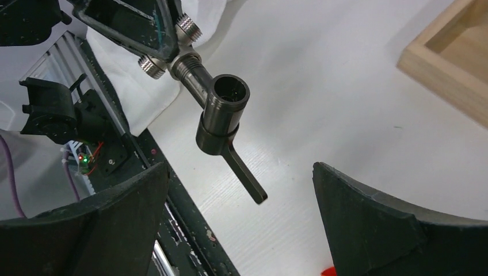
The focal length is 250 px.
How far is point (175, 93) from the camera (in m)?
0.46
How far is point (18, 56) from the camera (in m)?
0.60
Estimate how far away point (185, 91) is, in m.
0.46
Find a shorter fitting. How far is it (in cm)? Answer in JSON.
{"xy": [189, 33], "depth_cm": 17.9}
